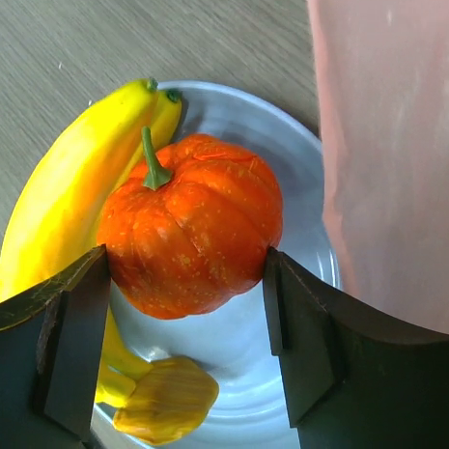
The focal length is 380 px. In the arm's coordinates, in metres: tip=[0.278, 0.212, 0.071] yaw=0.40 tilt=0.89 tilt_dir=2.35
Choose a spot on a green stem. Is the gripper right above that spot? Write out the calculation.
Green stem: pixel (159, 176)
Where the gripper would land: (191, 262)
Error right in the picture ≈ -0.010 m
Error up in the picture ≈ 0.033 m
Picture right, in the arm's axes = (cos(yaw), sin(yaw)) = (cos(0.40), sin(0.40)) = (0.921, 0.389)
Picture up, in the arm's axes = (-sin(yaw), cos(yaw)) = (-0.389, 0.921)
Move = error right * picture right + error up * picture up = -0.010 * (0.921, 0.389) + 0.033 * (-0.389, 0.921) = (-0.022, 0.027) m
Goal = tip + move = (0.278, 0.212) + (-0.022, 0.027) = (0.256, 0.239) m
Length of the move = sqrt((-0.022)^2 + 0.027^2) = 0.035 m
Lined up (within 0.02 m)? 0.035 >= 0.02, so no
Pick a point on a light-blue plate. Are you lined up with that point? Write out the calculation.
Light-blue plate: pixel (228, 342)
Where the gripper would land: (191, 262)
Error right in the picture ≈ -0.005 m, after correcting for the viewing angle (in raw pixels, the point is right of the landing spot)
Error up in the picture ≈ -0.055 m
Picture right, in the arm's axes = (cos(yaw), sin(yaw)) = (cos(0.40), sin(0.40)) = (0.921, 0.389)
Picture up, in the arm's axes = (-sin(yaw), cos(yaw)) = (-0.389, 0.921)
Move = error right * picture right + error up * picture up = -0.005 * (0.921, 0.389) + (-0.055) * (-0.389, 0.921) = (0.017, -0.053) m
Goal = tip + move = (0.278, 0.212) + (0.017, -0.053) = (0.295, 0.159) m
Length of the move = sqrt(0.017^2 + (-0.053)^2) = 0.056 m
Lined up (within 0.02 m)? 0.056 >= 0.02, so no
